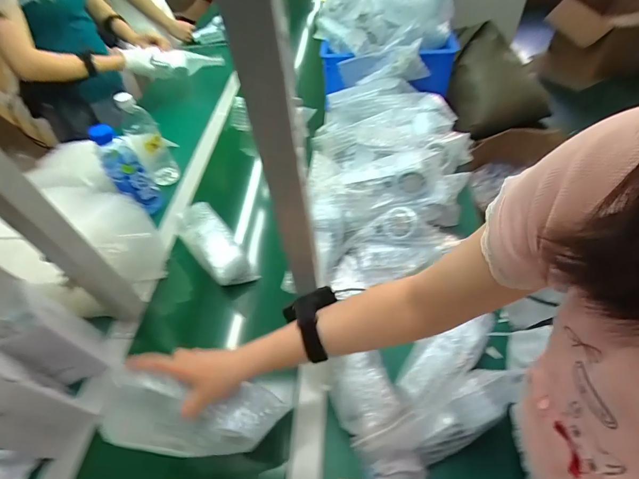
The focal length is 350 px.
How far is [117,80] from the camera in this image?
3.301 ft

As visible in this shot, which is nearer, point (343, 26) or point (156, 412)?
point (156, 412)

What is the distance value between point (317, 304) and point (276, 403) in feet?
0.424

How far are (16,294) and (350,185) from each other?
1.709ft

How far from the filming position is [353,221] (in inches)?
26.77

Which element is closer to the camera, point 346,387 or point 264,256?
point 346,387

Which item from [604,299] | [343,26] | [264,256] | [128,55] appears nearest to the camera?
[604,299]

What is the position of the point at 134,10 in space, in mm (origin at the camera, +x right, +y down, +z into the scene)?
(-668, -829, 1273)

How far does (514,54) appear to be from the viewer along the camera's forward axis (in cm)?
201.1

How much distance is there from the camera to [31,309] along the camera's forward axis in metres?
0.457

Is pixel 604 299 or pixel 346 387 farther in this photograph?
pixel 346 387

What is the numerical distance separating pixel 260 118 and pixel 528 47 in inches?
96.84

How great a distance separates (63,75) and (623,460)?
1.217 meters

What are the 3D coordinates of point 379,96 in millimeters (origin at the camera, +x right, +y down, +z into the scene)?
(140, -332, 815)

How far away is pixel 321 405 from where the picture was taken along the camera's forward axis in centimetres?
53.2

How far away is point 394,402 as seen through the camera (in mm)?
454

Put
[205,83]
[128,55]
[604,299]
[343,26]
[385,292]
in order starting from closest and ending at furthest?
[604,299]
[385,292]
[343,26]
[128,55]
[205,83]

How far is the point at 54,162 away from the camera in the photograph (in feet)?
2.675

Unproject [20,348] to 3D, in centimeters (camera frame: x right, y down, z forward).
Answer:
(-40.4, 14.7, 47.5)

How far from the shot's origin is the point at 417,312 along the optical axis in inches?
14.52

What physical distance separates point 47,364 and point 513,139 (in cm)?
156.0

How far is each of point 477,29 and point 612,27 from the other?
0.859 meters

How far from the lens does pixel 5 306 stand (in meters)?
0.467
